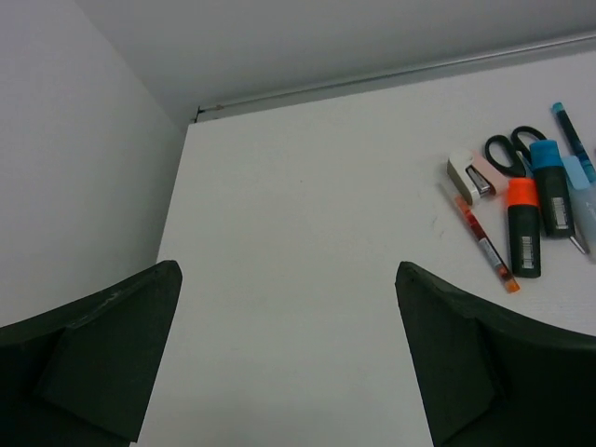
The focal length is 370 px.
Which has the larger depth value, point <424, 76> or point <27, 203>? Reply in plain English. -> point <424, 76>
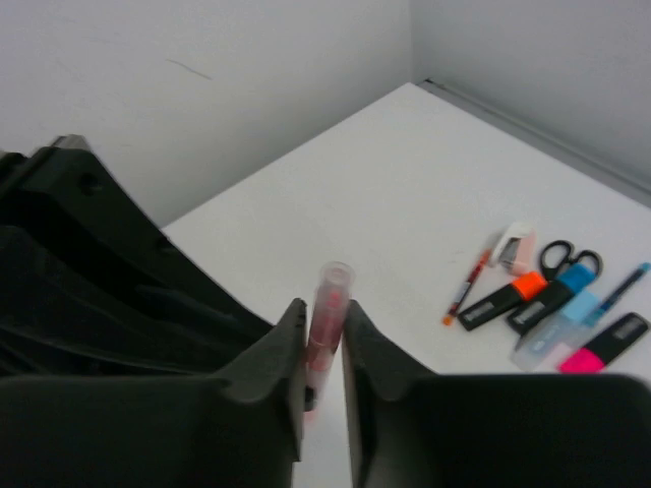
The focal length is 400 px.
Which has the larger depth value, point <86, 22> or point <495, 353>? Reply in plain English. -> point <86, 22>
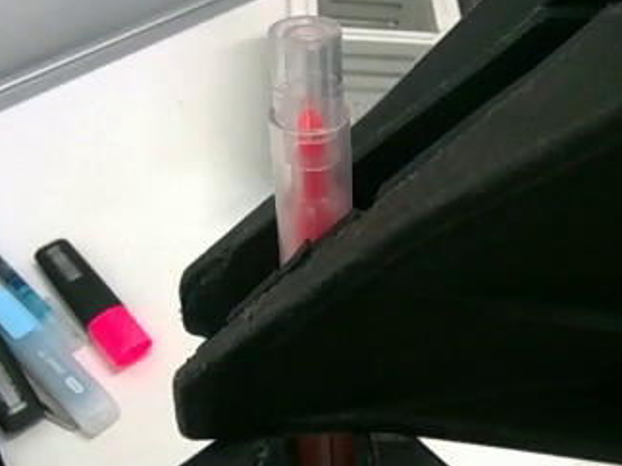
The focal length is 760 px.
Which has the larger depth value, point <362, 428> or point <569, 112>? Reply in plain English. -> point <362, 428>
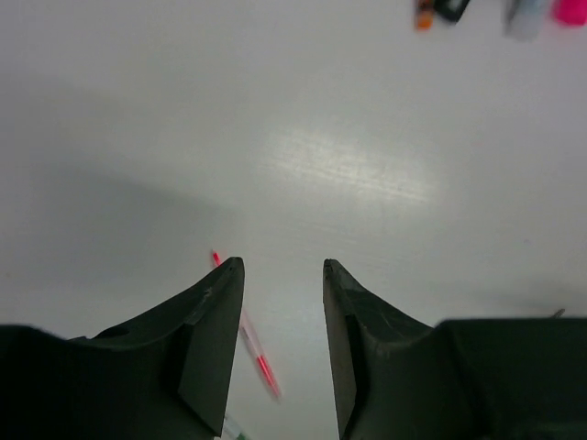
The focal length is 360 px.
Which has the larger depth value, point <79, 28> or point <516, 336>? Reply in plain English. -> point <79, 28>
